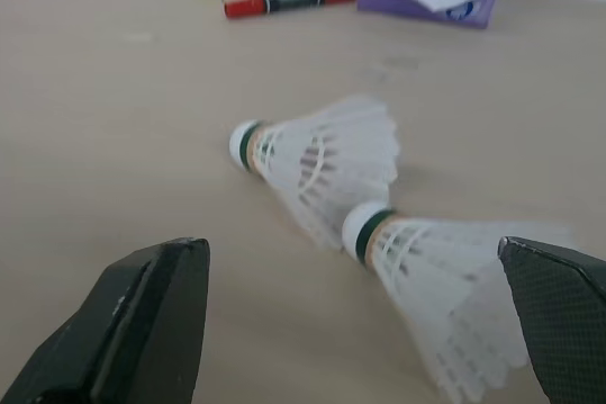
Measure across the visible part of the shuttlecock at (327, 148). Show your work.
True size ~ 6.1 cm
Edge pixels: (279, 197), (376, 100)
Apparent size = sqrt((376 - 279)**2 + (197 - 100)**2) = 137 px
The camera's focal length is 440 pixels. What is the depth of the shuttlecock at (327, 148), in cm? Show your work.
Depth = focal length * true size / apparent size = 440 * 6.1 / 137 = 19.6 cm
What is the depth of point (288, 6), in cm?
40.5
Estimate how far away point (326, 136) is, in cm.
19.3
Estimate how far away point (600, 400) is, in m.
0.067
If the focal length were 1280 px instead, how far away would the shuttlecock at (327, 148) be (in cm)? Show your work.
Depth = focal length * true size / apparent size = 1280 * 6.1 / 137 = 57.0 cm
